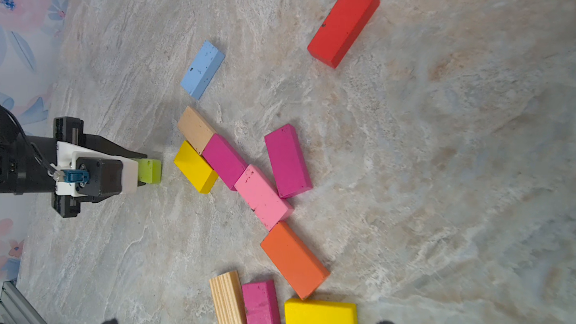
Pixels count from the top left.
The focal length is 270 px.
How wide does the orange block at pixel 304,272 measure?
33 millimeters

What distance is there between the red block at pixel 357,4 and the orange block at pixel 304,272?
221 millimeters

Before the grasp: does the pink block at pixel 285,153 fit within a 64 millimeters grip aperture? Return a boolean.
True

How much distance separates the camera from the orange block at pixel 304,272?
229 millimeters

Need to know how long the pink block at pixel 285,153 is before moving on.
63 millimeters

